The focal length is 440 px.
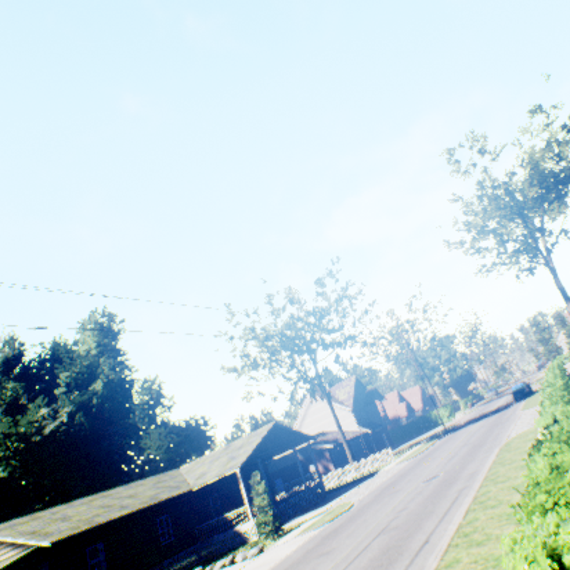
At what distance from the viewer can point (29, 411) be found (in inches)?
1921

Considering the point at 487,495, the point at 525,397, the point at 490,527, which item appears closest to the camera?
the point at 490,527

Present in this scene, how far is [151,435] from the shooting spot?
74.1 meters

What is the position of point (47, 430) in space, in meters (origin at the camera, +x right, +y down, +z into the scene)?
(-21.36, 13.09, 45.56)

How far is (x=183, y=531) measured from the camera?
108 feet

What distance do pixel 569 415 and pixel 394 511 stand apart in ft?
33.8

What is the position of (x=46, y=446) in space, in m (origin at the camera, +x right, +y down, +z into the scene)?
(-20.75, 13.99, 44.14)

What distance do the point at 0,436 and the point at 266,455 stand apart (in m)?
25.1

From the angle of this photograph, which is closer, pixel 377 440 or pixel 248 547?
pixel 248 547

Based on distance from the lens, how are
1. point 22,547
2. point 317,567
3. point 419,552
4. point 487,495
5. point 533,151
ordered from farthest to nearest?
point 533,151
point 22,547
point 317,567
point 487,495
point 419,552

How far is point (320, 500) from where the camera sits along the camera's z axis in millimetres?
36057

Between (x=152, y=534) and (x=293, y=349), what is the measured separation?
20948 millimetres

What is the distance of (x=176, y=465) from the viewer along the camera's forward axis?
85319mm

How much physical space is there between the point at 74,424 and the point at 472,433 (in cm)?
3701

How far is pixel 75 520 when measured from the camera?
1126 inches

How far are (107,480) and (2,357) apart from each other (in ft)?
54.6

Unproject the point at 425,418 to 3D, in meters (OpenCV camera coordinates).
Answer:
(22.27, 20.33, 68.38)

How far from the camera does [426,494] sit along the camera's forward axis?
61.6 feet

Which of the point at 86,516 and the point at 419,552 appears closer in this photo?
the point at 419,552

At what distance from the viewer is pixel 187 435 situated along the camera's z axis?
8538 cm

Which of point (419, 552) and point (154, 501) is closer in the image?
point (419, 552)

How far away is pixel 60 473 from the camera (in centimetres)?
5278

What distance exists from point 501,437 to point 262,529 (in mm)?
14566
